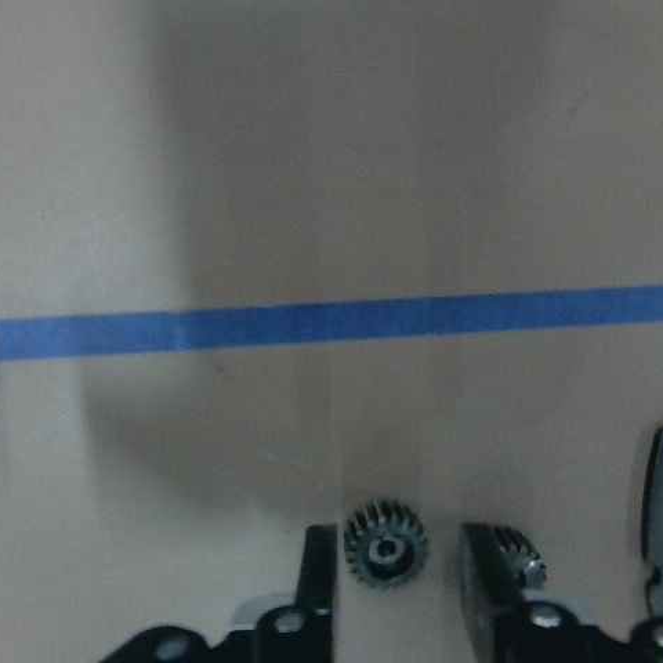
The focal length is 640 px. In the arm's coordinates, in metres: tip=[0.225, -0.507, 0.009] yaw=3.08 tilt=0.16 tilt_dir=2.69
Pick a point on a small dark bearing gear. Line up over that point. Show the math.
Small dark bearing gear: pixel (387, 542)
Going straight down, the gripper lands at: (388, 540)
Offset right in the image ≈ 0.000 m
Offset up in the image ≈ -0.001 m
Image right, in the arm's axes = (cos(yaw), sin(yaw)) = (cos(3.08), sin(3.08)) = (-0.998, 0.062)
Image up, in the arm's axes = (-sin(yaw), cos(yaw)) = (-0.062, -0.998)
Move = offset right × image right + offset up × image up = 0.000 × (-0.998, 0.062) + (-0.001) × (-0.062, -0.998) = (0.000, 0.001) m
Goal = tip + move = (0.225, -0.507) + (0.000, 0.001) = (0.225, -0.506) m
Length of the move = √(0.000² + 0.001²) = 0.001 m
Lined up already (within 0.02 m)? 0.001 < 0.02, so yes
